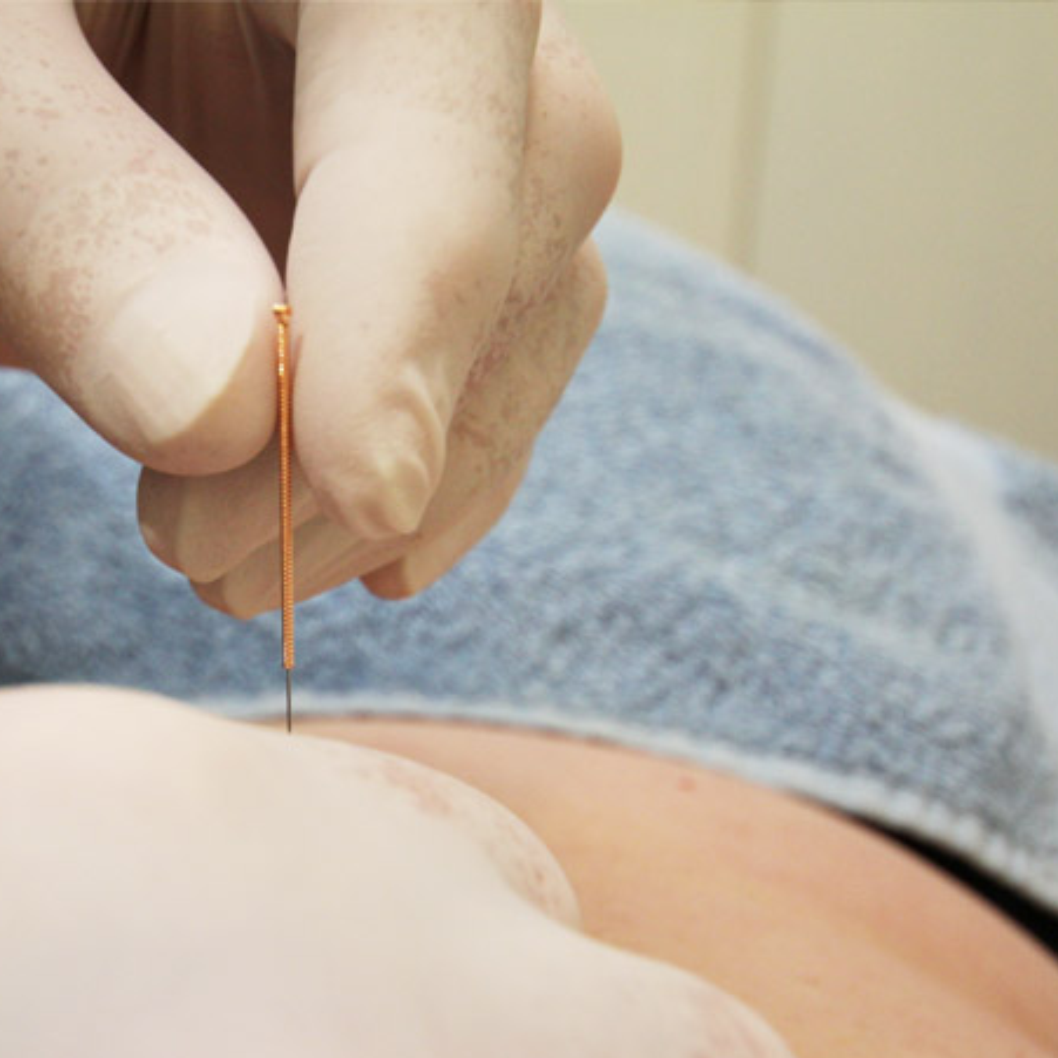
The acupuncture needle is how far from the camera?
A: 1.8 inches
B: 8.4 inches
C: 3.9 inches
D: 18.1 inches
B
